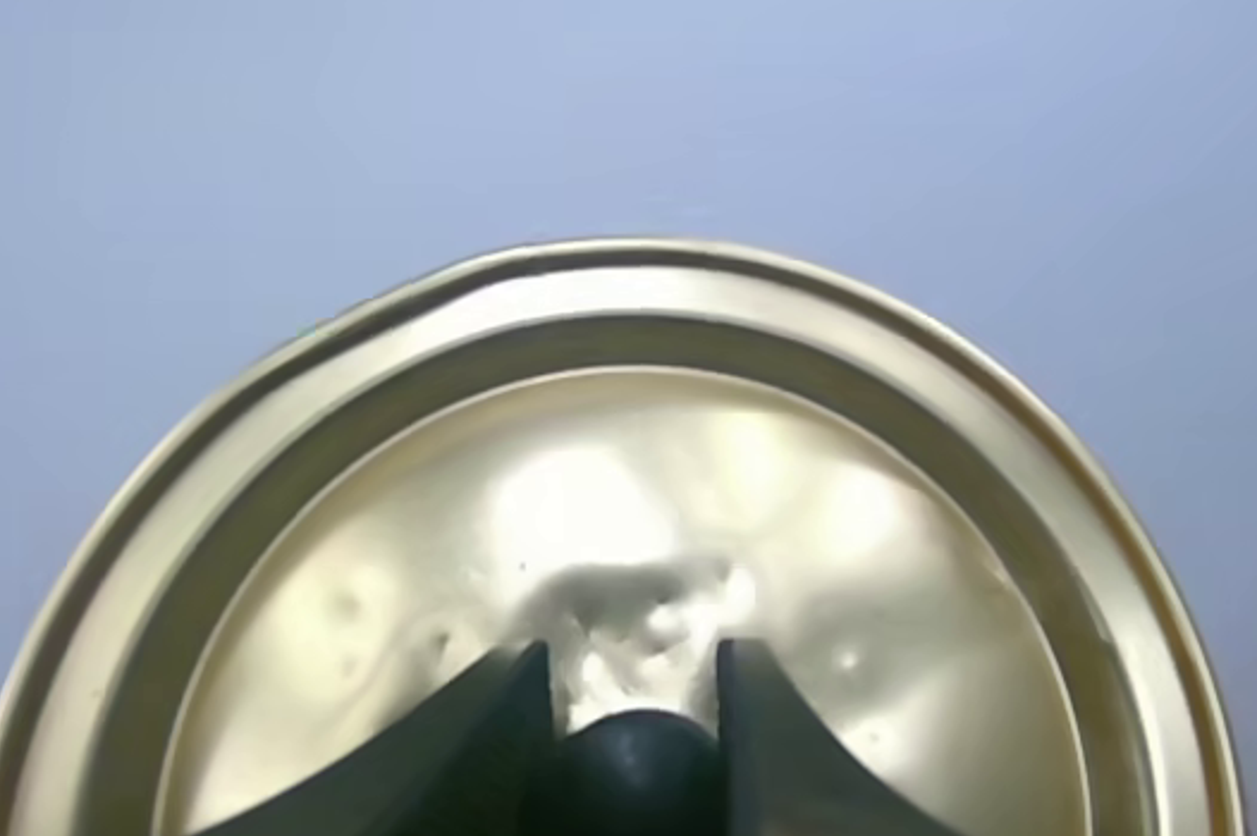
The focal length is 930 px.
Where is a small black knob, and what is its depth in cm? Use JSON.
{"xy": [624, 803], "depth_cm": 10.9}
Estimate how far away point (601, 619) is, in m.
0.140
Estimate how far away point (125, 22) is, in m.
0.321
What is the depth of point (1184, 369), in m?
0.388
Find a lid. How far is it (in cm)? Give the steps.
Location: (629, 452)
Endpoints: (82, 547), (1200, 655)
Apparent span = √((1200 − 82)² + (655 − 547)²) = 1123 px
Real span ≈ 16.3 cm
Depth = focal length × real span ÷ apparent span = 930 × 16.3 ÷ 1123 = 13.5 cm
